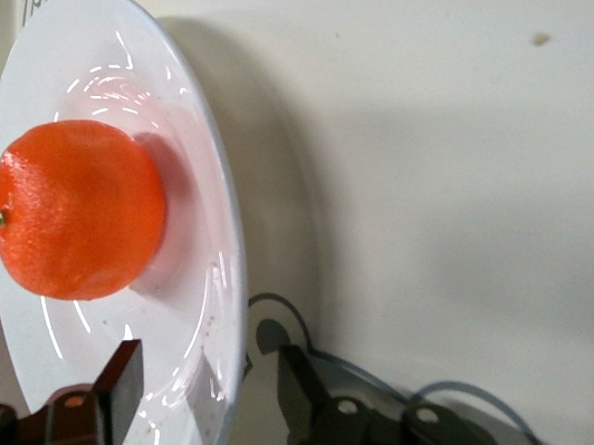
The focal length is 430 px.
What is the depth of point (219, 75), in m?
0.15
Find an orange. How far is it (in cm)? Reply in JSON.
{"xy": [76, 211], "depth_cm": 14.6}
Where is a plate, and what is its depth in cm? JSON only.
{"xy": [97, 60], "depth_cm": 17.8}
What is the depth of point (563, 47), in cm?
8.4
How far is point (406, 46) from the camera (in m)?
0.11
